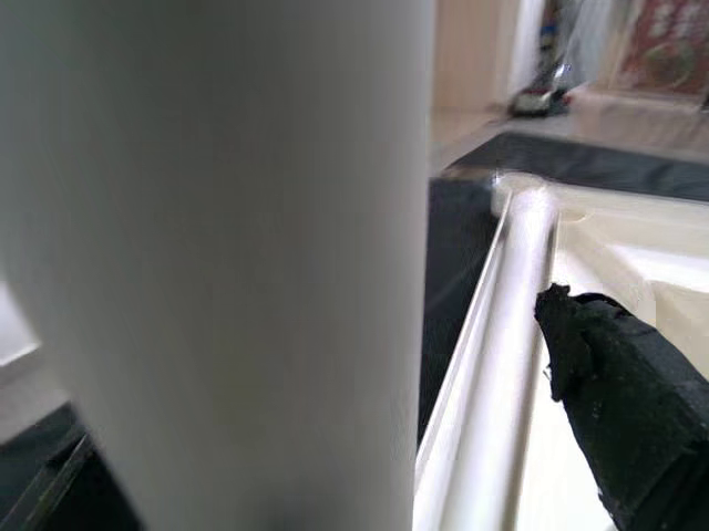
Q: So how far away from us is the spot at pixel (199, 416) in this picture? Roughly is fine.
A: 55 millimeters
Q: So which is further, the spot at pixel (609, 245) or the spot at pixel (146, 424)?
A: the spot at pixel (609, 245)
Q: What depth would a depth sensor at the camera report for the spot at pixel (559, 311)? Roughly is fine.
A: 94 millimeters
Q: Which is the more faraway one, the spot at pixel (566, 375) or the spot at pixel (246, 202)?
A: the spot at pixel (566, 375)
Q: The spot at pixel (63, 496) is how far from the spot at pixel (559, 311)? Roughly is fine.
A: 96 millimeters
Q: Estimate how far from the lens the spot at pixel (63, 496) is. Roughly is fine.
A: 71 millimeters
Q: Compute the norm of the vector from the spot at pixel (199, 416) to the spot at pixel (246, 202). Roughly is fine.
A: 29 millimeters
